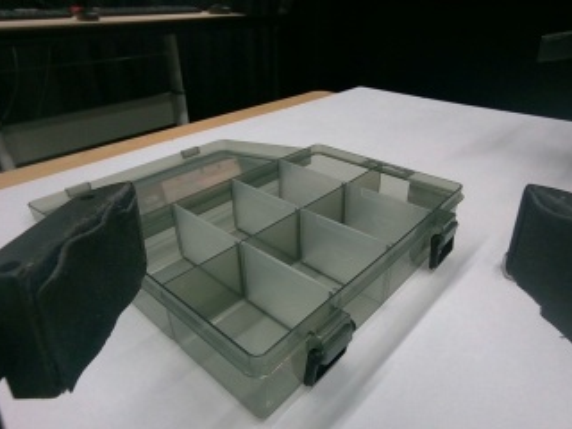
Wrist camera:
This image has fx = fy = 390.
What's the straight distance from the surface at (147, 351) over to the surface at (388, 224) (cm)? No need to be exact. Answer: 16 cm
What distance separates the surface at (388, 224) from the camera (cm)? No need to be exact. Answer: 25 cm
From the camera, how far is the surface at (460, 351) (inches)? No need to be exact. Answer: 8 in
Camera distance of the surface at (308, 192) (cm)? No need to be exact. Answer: 29 cm
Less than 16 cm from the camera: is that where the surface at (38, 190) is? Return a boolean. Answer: false
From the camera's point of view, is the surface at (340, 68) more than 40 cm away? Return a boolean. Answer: true
